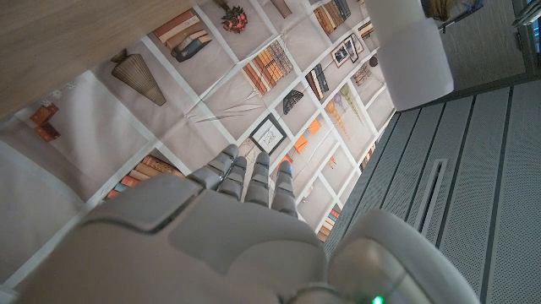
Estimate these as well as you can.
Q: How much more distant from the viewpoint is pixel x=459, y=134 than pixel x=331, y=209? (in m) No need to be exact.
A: Approx. 0.7 m
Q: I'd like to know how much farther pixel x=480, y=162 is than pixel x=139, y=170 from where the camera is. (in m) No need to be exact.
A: Approx. 0.8 m
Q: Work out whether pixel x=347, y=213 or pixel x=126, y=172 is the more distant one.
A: Pixel x=347, y=213
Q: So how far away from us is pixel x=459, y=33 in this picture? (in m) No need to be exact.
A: Approx. 1.4 m
